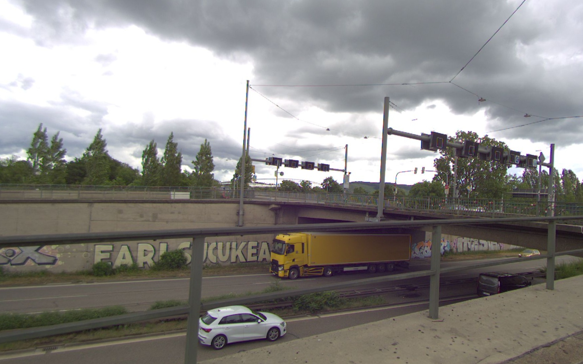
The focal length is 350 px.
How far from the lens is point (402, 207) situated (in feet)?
87.1

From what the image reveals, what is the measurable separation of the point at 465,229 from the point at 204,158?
33083mm

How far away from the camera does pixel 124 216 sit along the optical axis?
3053cm

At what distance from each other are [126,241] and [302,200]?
1623 cm

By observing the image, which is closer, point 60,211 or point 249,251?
point 60,211

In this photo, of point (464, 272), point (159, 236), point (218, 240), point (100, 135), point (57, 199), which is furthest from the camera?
point (100, 135)

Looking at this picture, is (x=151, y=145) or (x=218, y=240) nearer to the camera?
(x=218, y=240)

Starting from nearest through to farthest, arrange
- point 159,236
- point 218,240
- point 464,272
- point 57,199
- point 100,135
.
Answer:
point 57,199
point 159,236
point 218,240
point 464,272
point 100,135

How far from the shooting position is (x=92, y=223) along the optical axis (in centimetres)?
2940

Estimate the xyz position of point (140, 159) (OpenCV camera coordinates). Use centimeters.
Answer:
(-1763, -245, 4132)

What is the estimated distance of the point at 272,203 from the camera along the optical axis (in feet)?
119

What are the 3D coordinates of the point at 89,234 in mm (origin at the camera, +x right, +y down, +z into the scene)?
(-16678, 4230, 29239)

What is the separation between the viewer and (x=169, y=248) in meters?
32.0

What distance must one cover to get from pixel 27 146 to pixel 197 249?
20.6 m

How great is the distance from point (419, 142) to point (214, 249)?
2118 cm

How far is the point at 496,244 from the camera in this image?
60.9 m

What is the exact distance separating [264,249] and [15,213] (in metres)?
21.0

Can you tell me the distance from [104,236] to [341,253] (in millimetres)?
21255

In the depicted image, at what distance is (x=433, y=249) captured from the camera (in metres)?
51.0

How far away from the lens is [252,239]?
118 ft

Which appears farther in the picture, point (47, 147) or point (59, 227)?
point (47, 147)

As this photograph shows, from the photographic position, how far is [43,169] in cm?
3659

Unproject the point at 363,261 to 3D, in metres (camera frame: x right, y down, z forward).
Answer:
(7.52, 7.99, 36.05)
